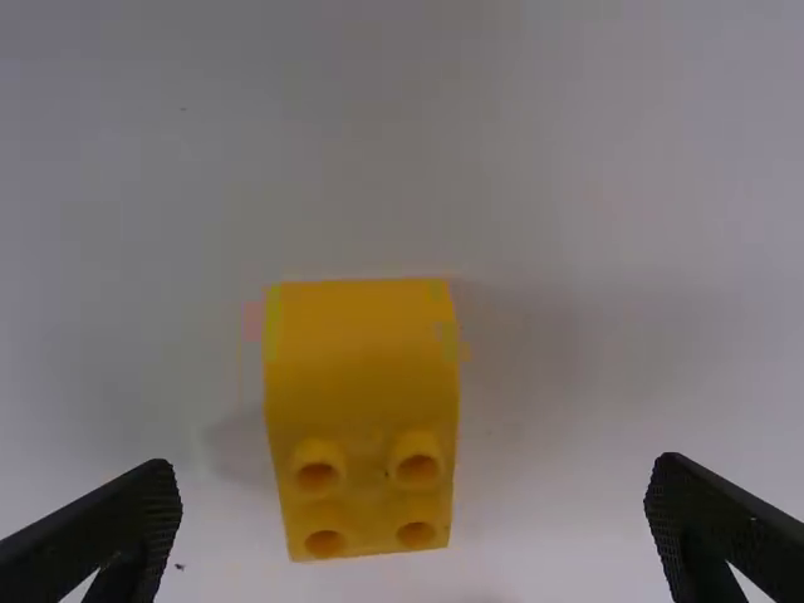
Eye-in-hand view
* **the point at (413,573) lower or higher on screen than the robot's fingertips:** lower
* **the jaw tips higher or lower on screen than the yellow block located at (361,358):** lower
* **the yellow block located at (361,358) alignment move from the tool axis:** left by 0.8 cm, up by 3.3 cm
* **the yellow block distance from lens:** 7.4 cm
